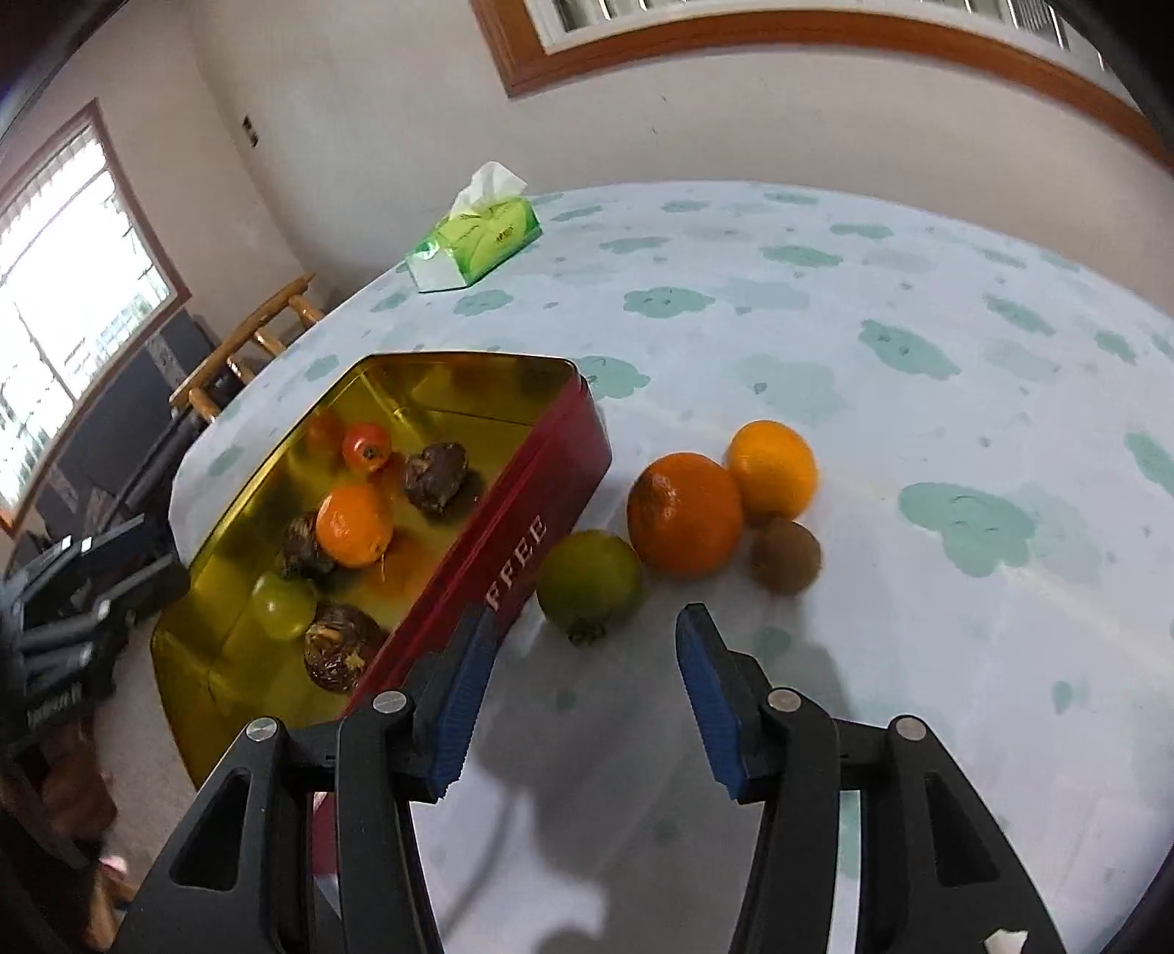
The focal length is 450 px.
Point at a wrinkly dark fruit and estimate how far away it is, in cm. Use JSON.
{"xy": [344, 637], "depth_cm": 15.7}
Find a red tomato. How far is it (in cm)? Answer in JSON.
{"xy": [365, 445], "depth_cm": 23.6}
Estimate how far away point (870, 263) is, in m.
0.267
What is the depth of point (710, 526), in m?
0.138
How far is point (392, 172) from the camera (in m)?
1.066
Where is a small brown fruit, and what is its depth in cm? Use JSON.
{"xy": [784, 551], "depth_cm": 13.5}
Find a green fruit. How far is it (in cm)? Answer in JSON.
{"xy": [593, 577], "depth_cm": 13.9}
